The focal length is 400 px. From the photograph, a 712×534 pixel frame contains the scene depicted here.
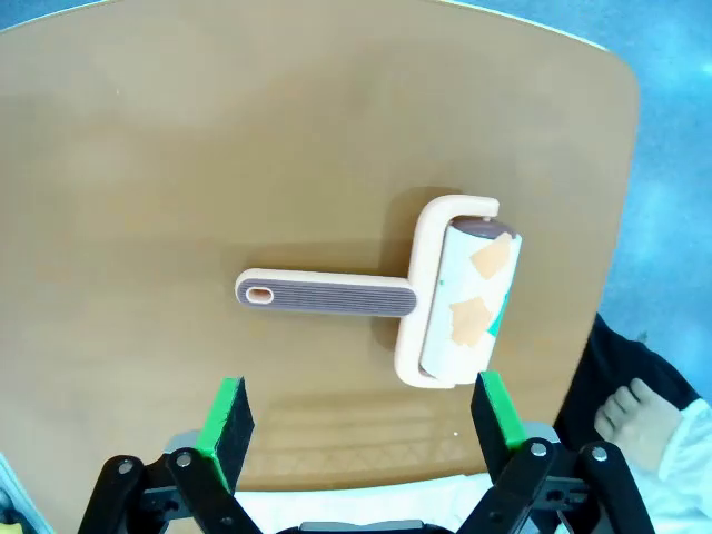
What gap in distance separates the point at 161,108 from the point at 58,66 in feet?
0.274

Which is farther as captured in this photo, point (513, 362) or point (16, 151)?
point (513, 362)

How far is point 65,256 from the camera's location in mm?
225

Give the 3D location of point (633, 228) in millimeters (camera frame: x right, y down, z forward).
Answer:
(1040, -166, 1255)

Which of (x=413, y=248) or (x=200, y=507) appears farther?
(x=413, y=248)

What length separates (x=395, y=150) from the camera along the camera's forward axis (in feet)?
0.787

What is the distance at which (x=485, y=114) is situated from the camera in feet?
0.782

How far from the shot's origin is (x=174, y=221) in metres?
0.233

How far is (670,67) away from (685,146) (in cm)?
32.8

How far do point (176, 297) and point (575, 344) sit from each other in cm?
33.4

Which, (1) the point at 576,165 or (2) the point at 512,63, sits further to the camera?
(1) the point at 576,165

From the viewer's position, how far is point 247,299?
24.3cm

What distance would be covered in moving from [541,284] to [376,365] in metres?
0.144

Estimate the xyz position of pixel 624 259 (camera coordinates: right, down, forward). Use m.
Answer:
(1.025, -0.051, 1.301)

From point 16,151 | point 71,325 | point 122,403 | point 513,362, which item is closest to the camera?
point 16,151

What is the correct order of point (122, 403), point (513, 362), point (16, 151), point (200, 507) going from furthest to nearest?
1. point (513, 362)
2. point (122, 403)
3. point (16, 151)
4. point (200, 507)

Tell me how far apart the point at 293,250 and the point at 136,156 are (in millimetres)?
117

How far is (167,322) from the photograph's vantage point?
0.257 metres

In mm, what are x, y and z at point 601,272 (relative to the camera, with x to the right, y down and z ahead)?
(211, -1, 302)

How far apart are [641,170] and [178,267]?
1.513 metres

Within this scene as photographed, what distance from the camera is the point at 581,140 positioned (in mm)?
254

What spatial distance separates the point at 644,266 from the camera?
1.337m

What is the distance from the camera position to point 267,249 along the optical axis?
25.1 centimetres
